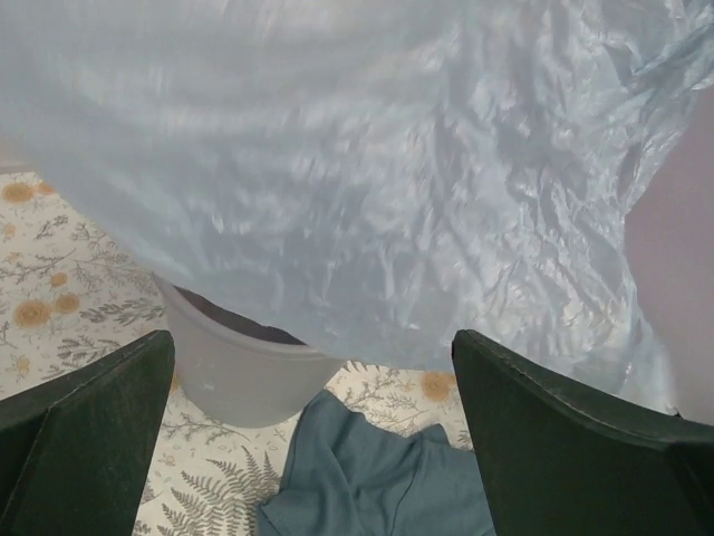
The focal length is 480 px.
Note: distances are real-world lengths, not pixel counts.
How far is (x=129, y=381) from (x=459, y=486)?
1.830 feet

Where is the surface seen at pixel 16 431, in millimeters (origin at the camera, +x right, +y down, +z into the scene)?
(-52, 25, 68)

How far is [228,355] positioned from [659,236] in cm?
77.3

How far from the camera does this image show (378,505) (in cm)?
54.2

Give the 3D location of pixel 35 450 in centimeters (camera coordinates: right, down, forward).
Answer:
(-5.2, 2.9, 7.2)

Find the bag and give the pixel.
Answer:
[329, 169]

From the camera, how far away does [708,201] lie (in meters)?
0.76

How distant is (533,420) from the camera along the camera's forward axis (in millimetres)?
97

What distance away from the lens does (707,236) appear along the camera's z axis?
0.77 meters

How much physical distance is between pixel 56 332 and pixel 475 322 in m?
0.54

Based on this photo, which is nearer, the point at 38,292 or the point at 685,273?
the point at 38,292

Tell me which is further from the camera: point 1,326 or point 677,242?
point 677,242

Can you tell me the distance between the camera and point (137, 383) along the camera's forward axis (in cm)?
11.5

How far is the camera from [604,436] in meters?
0.07

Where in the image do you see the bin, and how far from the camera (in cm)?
[240,374], 39.9 cm

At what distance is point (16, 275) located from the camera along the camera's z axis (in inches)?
22.77

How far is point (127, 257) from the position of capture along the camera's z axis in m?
0.64

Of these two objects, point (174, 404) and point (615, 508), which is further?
point (174, 404)

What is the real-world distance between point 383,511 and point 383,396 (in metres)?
0.15
